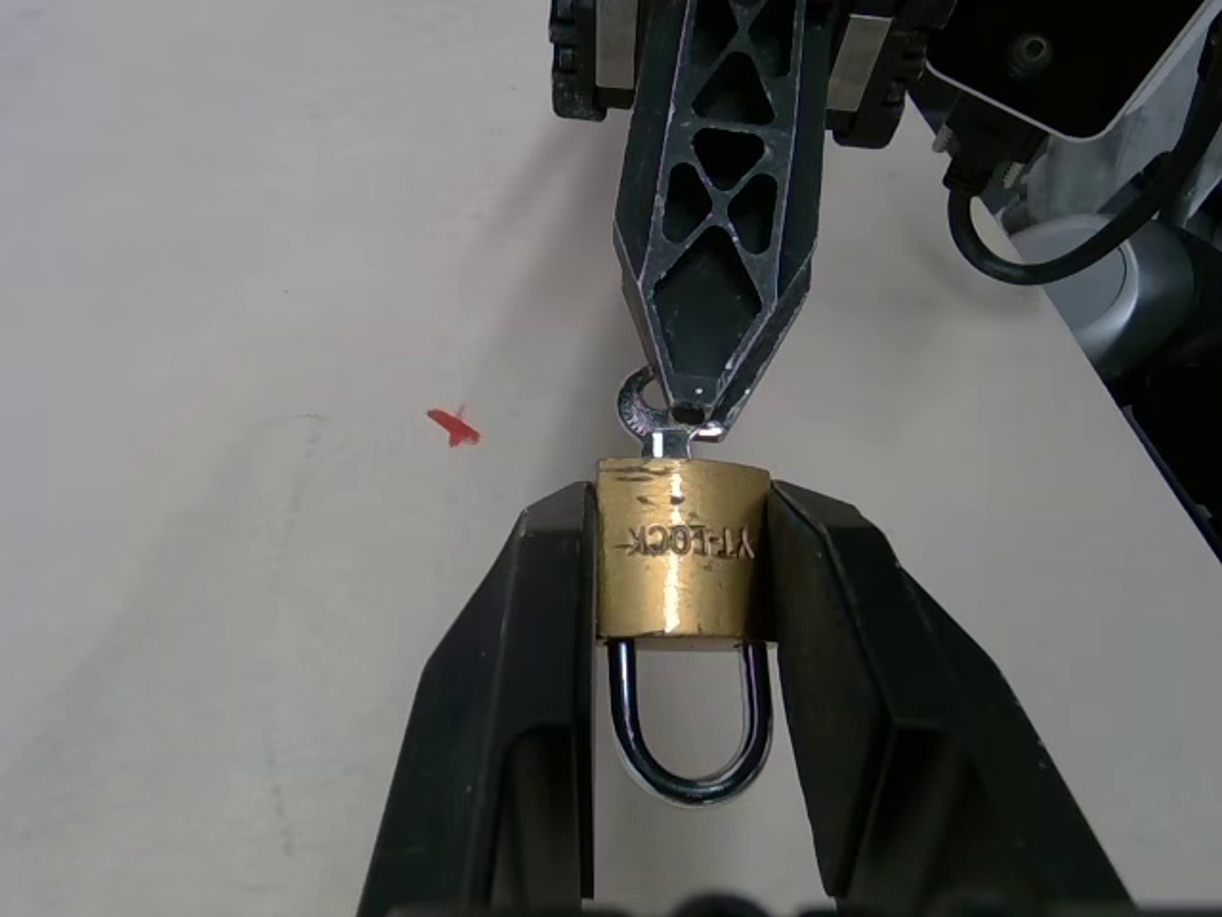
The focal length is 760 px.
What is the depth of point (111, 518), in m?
0.179
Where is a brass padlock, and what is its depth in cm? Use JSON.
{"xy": [680, 520], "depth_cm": 9.1}
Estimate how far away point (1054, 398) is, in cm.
19.2
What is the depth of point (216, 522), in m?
0.179
